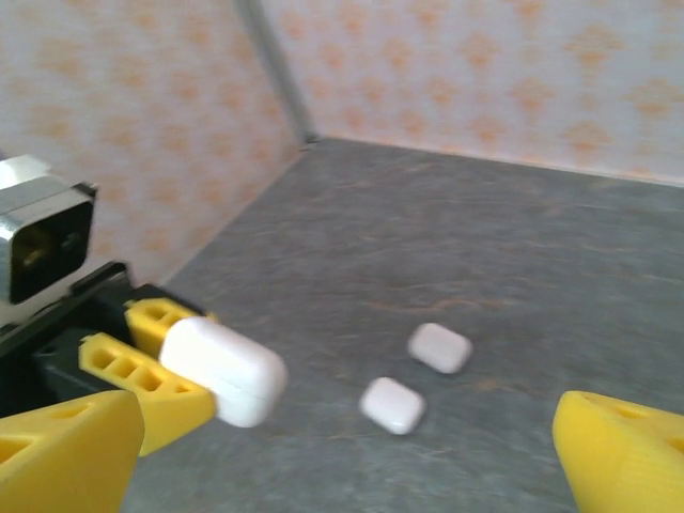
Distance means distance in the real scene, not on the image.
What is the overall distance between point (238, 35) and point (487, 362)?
72.7 centimetres

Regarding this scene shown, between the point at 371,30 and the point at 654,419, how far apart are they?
0.70 meters

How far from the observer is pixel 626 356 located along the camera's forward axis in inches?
15.40

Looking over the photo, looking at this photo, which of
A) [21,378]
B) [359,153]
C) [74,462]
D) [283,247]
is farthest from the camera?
[359,153]

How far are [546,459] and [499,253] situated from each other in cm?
24.5

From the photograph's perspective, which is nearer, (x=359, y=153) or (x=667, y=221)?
(x=667, y=221)

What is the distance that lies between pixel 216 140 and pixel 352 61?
30.0 centimetres

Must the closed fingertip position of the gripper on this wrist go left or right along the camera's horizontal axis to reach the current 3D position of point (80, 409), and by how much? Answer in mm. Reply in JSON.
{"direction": "left", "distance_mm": 52}

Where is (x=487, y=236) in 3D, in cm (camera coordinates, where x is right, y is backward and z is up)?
(18.7, -55.1, 2.1)

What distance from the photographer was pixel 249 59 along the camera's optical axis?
32.16 inches

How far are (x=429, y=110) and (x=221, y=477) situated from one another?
1.997 ft

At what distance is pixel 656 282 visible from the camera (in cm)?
43.0

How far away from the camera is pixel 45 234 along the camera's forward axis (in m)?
0.17

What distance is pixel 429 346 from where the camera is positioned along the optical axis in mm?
446

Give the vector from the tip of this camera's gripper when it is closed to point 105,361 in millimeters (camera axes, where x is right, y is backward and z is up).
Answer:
(-109, -94, -14)

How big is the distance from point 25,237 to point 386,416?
1.124 feet

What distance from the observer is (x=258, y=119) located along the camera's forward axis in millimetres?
870

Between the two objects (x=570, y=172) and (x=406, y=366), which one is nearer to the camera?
(x=406, y=366)

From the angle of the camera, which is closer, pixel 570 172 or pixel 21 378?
pixel 21 378

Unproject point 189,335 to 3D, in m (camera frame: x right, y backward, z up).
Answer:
(-0.071, -0.190, -0.037)

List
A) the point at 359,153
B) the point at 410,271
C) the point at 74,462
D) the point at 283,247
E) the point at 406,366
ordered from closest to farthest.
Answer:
the point at 74,462, the point at 406,366, the point at 410,271, the point at 283,247, the point at 359,153

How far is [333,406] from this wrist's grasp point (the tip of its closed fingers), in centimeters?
38.6

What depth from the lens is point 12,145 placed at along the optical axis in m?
0.58

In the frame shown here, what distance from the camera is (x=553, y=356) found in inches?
16.31

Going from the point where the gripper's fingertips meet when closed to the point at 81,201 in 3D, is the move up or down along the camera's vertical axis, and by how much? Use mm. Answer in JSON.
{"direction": "up", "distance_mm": 57}

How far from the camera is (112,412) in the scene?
0.273 ft

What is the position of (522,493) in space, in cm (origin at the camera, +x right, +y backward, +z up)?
(14.6, -34.5, -20.0)
